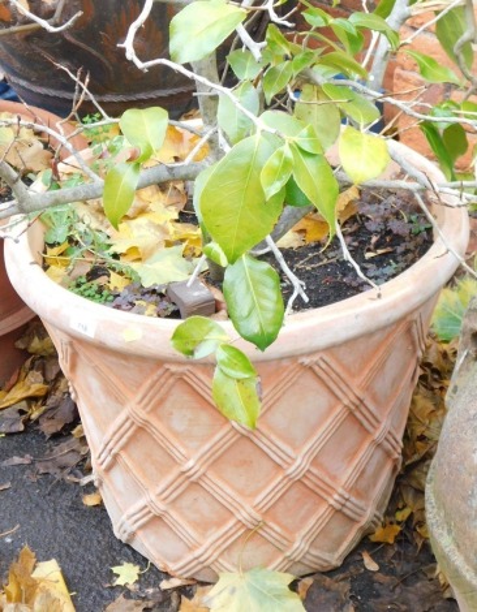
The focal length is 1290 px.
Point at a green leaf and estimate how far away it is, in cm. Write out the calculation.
Position in the image: (240, 198)
Endpoints: (230, 261), (249, 137)
Apparent size = sqrt((249 - 230)**2 + (261 - 137)**2) = 125 px
True size ~ 10.5 cm
Distance = focal length * true size / apparent size = 1290 * 10.5 / 125 = 108.4 cm
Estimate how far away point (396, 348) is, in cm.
147.9
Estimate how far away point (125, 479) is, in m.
1.571
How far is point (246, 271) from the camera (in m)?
1.183
